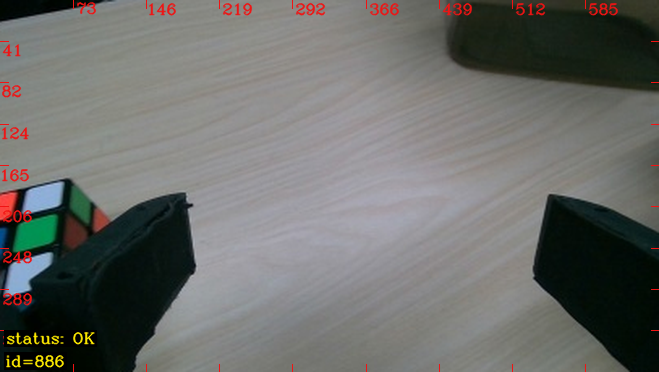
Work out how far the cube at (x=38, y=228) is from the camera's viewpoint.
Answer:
14.3 centimeters.
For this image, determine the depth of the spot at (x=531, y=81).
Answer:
29.1 centimeters.
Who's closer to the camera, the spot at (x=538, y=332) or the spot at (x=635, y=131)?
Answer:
The spot at (x=538, y=332).
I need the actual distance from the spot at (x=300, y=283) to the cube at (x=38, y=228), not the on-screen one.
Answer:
11.8 centimeters.
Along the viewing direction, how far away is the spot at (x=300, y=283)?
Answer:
18.8 centimeters.
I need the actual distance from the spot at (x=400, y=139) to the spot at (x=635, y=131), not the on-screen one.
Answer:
17.5 centimeters.
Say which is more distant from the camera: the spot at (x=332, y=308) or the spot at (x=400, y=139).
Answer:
The spot at (x=400, y=139).
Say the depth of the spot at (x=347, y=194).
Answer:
22.3 centimeters.
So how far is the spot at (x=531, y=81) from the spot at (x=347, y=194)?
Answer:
19.5 centimeters.
